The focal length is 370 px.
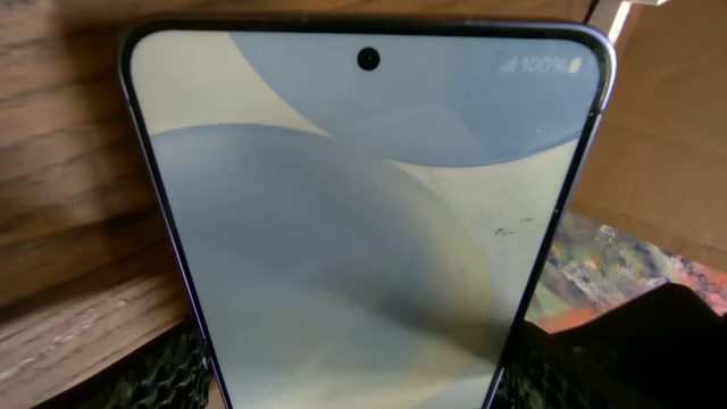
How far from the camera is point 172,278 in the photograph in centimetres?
10.6

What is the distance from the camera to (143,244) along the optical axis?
95mm

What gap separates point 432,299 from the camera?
0.085 meters

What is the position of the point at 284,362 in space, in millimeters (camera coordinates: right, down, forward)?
(-21, 41, 94)

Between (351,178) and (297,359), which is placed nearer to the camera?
(351,178)

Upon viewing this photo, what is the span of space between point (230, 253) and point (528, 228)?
6.2 centimetres

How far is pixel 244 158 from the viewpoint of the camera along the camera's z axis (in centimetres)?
6.7

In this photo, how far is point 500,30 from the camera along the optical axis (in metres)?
0.057

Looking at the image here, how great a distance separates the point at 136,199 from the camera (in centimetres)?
8.8

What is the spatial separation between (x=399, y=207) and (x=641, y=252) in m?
0.949

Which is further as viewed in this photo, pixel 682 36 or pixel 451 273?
pixel 682 36

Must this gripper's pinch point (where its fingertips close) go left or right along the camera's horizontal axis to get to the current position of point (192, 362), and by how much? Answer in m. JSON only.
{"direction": "left", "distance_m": 0.039}

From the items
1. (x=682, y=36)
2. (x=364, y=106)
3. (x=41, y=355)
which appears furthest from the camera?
(x=682, y=36)

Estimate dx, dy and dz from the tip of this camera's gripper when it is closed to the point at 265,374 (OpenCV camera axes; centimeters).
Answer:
(-2.5, 1.1, 0.1)

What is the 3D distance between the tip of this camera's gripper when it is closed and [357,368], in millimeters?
9

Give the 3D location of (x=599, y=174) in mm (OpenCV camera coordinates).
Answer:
(500, -65, 779)

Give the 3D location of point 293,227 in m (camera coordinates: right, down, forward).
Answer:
(-0.014, 0.005, 0.075)

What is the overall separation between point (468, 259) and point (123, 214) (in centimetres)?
8.1

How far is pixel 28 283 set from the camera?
0.256 ft

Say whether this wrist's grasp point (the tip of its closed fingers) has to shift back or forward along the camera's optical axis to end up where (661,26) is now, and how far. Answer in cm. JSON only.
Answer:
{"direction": "forward", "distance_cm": 51.9}

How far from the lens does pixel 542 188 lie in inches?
2.78

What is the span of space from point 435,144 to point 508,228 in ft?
0.081

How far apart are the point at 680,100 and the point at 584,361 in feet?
2.599

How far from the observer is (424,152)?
0.220 feet

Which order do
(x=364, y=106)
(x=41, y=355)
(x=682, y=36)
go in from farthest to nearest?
(x=682, y=36)
(x=41, y=355)
(x=364, y=106)

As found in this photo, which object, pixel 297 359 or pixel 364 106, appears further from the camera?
pixel 297 359

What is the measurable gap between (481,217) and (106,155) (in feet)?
0.264
